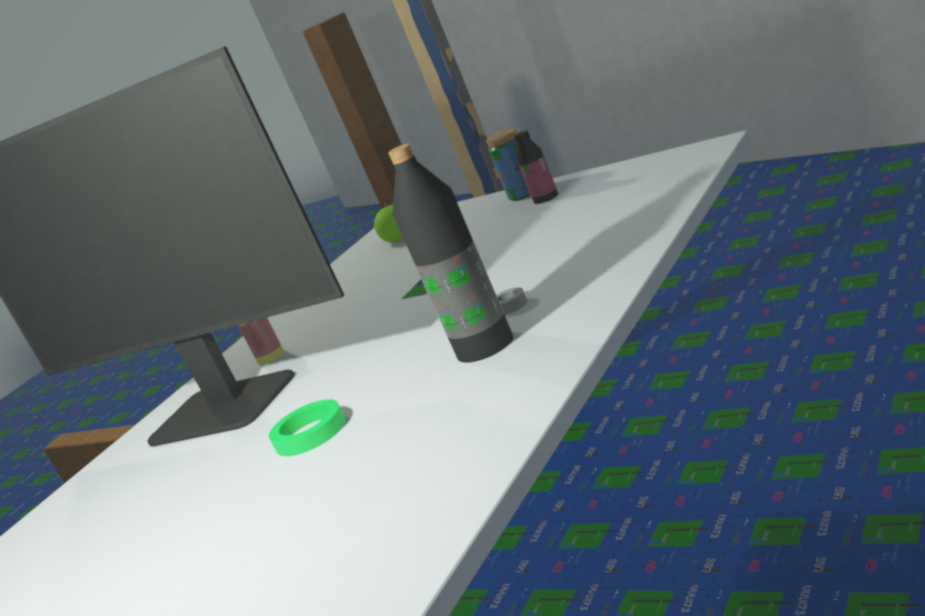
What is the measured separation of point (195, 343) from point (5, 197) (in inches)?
14.59

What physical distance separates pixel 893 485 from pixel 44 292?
5.813 ft

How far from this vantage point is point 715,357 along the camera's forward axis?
3.115 meters

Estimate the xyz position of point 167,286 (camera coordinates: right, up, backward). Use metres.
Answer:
(-0.455, 0.033, -1.597)

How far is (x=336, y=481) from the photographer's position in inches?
50.42

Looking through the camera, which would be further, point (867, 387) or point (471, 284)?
point (867, 387)

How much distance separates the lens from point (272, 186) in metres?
1.451

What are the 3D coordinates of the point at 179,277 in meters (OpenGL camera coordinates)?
(-0.432, 0.046, -1.581)

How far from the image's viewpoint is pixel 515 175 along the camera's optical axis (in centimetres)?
210.3

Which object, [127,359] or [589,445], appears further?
[127,359]

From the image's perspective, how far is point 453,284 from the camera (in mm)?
1408

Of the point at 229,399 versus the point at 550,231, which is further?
the point at 550,231

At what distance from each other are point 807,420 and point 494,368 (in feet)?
4.880

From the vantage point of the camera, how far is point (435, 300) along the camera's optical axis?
1434mm

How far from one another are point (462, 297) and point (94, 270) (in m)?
0.619

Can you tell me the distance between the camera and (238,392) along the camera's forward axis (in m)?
1.686

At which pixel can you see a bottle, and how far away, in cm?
(447, 260), 139.6 cm

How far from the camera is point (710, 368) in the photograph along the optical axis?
3.068 metres
